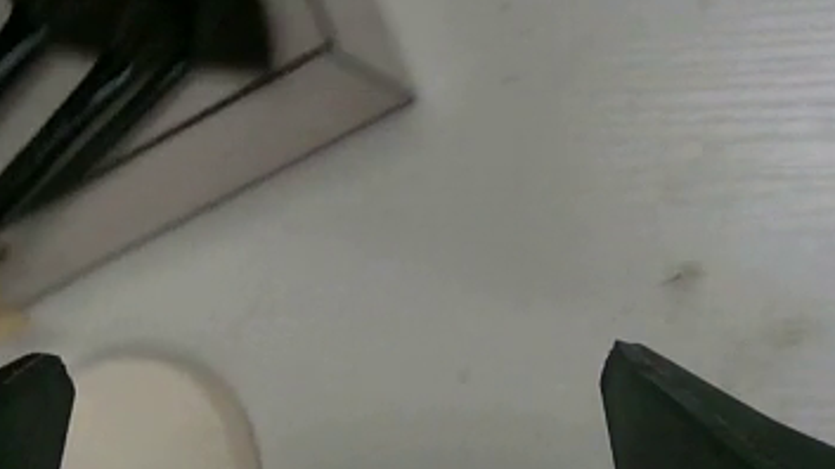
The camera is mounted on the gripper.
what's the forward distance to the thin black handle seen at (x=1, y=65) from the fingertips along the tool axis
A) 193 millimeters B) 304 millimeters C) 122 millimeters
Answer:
A
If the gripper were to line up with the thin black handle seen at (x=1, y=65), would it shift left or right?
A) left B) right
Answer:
A
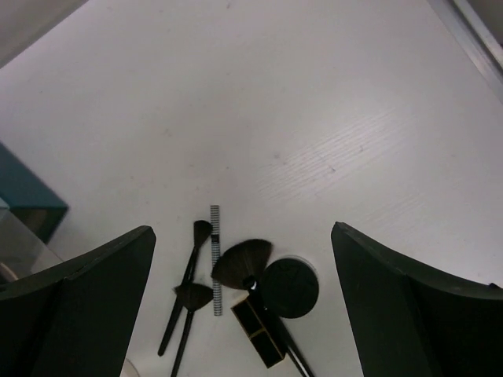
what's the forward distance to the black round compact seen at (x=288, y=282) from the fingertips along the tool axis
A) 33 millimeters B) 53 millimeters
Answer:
B
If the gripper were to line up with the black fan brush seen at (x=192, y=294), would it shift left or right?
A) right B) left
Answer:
B
